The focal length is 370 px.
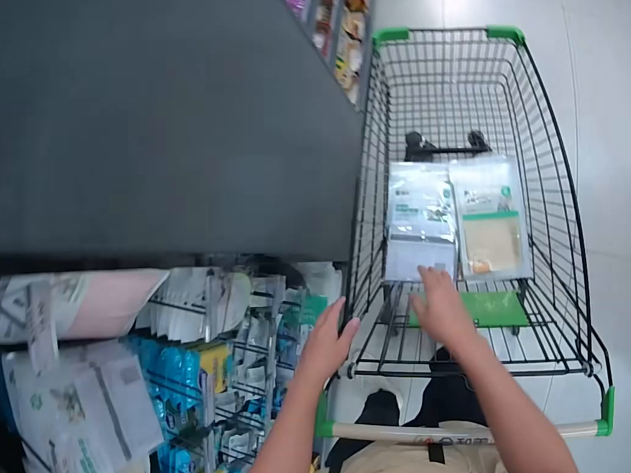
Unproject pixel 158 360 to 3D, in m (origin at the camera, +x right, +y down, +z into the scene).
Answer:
(-0.366, 0.274, 0.768)

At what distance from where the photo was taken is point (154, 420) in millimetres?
590

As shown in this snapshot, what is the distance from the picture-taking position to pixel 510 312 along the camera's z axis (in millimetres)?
747

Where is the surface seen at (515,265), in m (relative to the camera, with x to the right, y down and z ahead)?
(0.529, 0.066, 0.883)

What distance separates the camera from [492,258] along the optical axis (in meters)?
0.908

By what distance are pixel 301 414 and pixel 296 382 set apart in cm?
5.2

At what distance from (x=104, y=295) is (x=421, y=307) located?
50.0 centimetres

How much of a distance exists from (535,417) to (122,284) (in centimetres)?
62.3

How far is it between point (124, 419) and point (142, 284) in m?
0.239

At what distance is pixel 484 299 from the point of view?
2.567 ft

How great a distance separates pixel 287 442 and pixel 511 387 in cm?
31.6

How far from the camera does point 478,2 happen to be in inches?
57.36

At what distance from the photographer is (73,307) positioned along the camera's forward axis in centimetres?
48.2

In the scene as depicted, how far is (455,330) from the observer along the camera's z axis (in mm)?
486

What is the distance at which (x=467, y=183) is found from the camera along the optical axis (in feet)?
3.138

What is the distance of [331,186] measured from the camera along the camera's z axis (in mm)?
1166

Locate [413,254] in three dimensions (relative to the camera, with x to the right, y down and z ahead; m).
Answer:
(0.257, 0.047, 0.959)

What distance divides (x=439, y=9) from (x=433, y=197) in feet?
3.779
